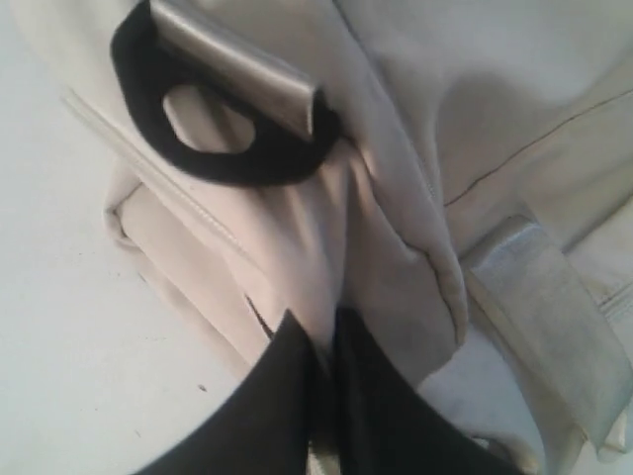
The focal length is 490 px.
Depth check: is the point at <143, 228> in front of the point at <272, 384> from the camera's point of view?
Answer:
No
Distance, the point at <323, 402> to the point at <143, 228> in inches? Tell me briefly.
Answer:
Around 8.2 inches.
Depth estimate for the point at <34, 308>, please. Report lengths in inches. Answer in a sentence.
Answer:
I'd say 11.0 inches.
What distance is the point at <419, 444> from the camera at in inches? Tell me briefly.
Answer:
Roughly 2.6 inches from the viewpoint.
Determine whether the point at <323, 402> or the point at <117, 250> is closer to the camera. Tell me briefly.
Answer:
Going with the point at <323, 402>.
How far away from the viewer does the point at <183, 298> sit in inches? Answer in a sentence.
Answer:
The depth is 11.1 inches.
